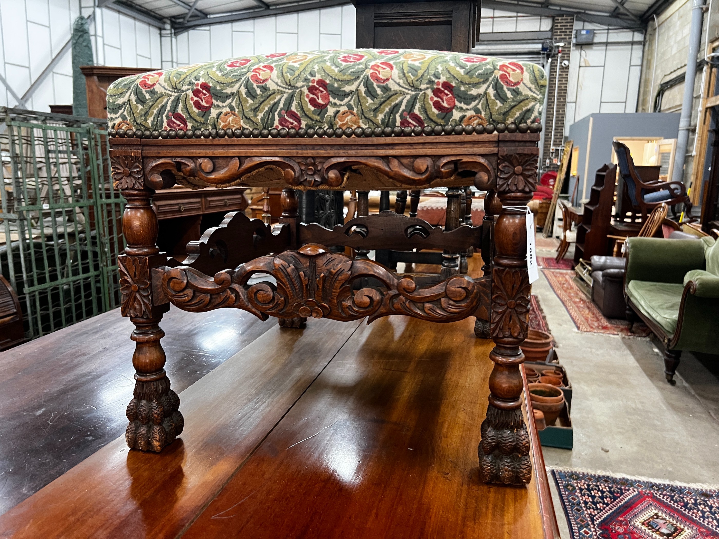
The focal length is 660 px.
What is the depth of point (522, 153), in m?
1.37
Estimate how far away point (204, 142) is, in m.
1.50
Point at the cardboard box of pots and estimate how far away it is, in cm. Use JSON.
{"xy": [561, 414], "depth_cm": 308.4}
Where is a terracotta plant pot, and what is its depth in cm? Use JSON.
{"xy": [547, 400], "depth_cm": 295.0}
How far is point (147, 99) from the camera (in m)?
1.50
